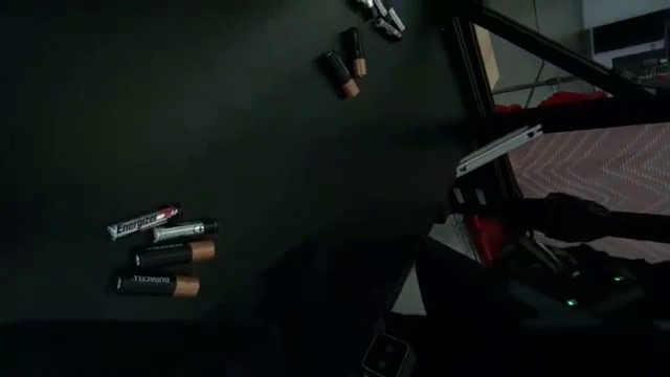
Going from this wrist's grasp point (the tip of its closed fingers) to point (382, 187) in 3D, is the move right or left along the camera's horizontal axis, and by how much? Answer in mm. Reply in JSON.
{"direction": "right", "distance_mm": 44}

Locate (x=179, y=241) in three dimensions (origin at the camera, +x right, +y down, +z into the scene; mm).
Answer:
(-106, 34, 227)

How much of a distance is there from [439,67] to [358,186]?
0.844ft

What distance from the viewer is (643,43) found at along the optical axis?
14.976 ft

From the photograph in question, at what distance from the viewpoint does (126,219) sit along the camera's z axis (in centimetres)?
20.8

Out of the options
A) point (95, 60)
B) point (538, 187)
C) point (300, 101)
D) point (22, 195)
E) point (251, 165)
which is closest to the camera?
point (22, 195)

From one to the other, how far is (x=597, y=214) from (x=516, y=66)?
3.485 metres

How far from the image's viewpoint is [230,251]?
0.856 feet

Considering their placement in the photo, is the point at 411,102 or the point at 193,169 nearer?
the point at 193,169

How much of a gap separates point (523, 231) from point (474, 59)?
14.62 inches

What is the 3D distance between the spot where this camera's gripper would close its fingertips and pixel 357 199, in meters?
0.262

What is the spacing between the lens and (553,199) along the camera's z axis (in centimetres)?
65.9

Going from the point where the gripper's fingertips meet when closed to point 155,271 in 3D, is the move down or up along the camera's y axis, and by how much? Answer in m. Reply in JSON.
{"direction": "down", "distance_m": 0.033}

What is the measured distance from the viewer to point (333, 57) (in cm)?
32.3

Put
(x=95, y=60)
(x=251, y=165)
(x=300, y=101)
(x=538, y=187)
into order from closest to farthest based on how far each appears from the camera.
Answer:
(x=95, y=60), (x=251, y=165), (x=300, y=101), (x=538, y=187)

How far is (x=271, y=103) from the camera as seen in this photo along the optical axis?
0.286m

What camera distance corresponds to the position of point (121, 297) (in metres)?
0.207

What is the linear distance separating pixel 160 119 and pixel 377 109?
0.794 feet

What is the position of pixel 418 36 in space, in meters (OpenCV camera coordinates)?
(0.110, -0.211, 0.459)

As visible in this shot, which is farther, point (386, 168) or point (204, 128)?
point (386, 168)

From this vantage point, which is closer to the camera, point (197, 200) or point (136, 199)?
point (136, 199)

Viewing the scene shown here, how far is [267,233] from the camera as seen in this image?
0.936 ft

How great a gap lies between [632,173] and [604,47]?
16.287 ft

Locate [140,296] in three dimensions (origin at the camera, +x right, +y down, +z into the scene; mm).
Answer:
(-125, 67, 215)

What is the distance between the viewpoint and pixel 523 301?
0.064 metres

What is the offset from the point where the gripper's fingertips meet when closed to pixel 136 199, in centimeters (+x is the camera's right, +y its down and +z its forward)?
(-13.6, -1.4, 10.2)

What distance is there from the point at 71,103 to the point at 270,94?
0.455ft
